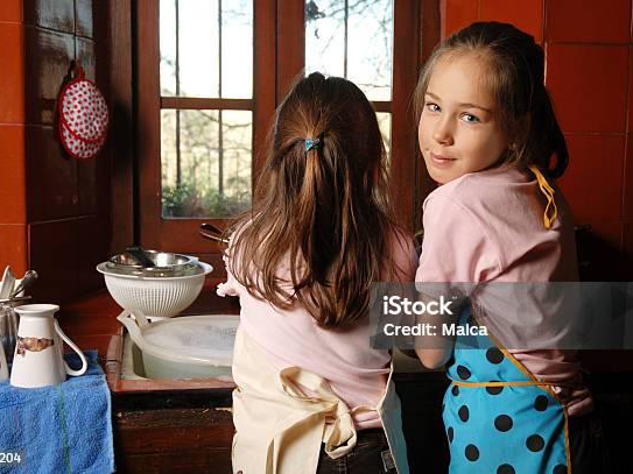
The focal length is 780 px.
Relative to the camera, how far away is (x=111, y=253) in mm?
2014

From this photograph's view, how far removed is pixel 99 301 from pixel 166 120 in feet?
1.66

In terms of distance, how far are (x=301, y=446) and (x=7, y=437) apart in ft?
1.48

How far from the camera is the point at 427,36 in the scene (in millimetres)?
2049

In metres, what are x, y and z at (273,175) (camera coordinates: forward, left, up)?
(1.07, 0.06, 0.09)

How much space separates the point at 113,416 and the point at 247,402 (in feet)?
0.81

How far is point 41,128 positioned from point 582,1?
4.16 feet

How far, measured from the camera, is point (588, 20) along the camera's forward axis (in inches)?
72.6

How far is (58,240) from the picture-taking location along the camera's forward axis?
69.6 inches

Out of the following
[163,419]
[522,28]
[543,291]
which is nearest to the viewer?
[543,291]

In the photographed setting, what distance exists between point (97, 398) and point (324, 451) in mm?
372

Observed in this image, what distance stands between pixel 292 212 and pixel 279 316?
0.47 ft

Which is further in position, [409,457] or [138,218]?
[138,218]

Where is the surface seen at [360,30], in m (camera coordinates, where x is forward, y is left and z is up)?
(2.07, -0.12, 0.55)

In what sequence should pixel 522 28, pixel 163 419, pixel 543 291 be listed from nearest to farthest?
pixel 543 291
pixel 163 419
pixel 522 28

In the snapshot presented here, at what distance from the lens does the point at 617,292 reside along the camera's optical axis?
6.22 ft

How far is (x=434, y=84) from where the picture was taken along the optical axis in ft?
3.29

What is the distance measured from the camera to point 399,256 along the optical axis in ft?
3.53

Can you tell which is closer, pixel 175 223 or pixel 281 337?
pixel 281 337

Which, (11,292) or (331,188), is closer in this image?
(331,188)

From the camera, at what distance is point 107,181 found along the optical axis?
6.54 feet

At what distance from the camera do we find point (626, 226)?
6.28 ft

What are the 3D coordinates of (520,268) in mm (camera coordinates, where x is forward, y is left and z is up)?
(947, -247, -38)
